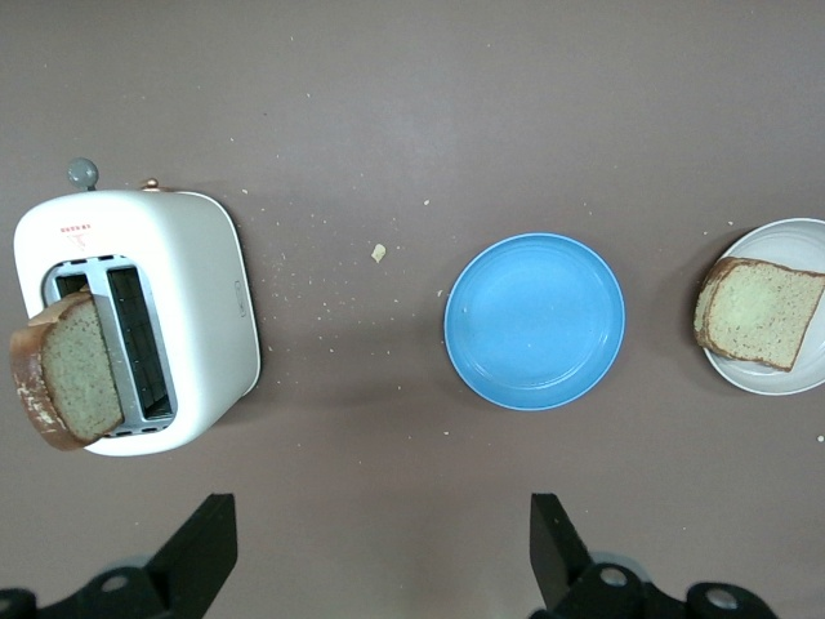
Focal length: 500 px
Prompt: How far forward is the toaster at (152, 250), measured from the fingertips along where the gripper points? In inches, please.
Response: 9.3 inches

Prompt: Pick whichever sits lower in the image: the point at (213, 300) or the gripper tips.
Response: The gripper tips

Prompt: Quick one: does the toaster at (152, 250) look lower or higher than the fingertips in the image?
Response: Higher

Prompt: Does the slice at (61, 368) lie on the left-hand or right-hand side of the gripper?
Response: Left

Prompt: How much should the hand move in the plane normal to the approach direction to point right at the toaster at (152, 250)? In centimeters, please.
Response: 19.8 centimeters left; 9.3 centimeters up

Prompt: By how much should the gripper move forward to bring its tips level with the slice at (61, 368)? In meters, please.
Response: 0.190 meters

